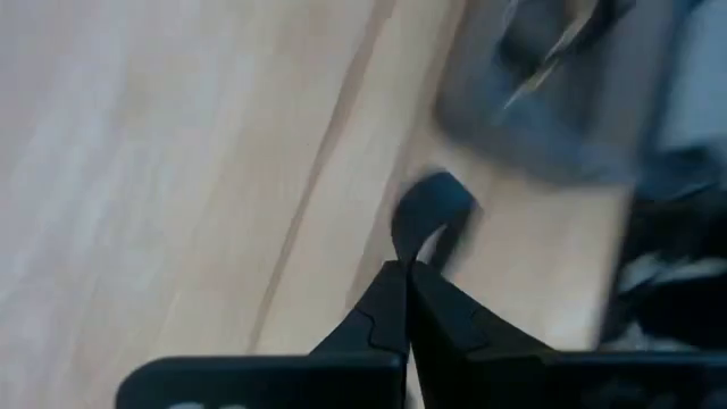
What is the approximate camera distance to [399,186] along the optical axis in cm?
23.9

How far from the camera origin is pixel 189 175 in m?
0.21

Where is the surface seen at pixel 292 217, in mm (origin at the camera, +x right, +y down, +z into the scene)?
(-44, 5, 220)

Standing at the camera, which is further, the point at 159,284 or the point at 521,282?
the point at 521,282

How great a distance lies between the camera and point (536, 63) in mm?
267

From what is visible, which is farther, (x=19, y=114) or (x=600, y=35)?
(x=600, y=35)

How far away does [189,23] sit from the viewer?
0.21 meters

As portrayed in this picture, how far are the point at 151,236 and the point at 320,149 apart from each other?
10.7cm

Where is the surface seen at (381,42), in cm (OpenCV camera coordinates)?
(1.0, -10.9, 24.1)

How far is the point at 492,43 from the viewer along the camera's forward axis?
26.0 cm

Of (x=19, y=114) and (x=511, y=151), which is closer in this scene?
(x=19, y=114)

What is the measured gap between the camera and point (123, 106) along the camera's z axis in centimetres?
19.9

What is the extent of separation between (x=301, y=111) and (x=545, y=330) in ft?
0.74

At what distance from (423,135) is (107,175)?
0.610 ft

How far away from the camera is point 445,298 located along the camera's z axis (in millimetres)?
79

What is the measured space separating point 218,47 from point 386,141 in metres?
0.12

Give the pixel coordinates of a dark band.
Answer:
(427, 210)

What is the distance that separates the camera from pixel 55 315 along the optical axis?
0.608ft
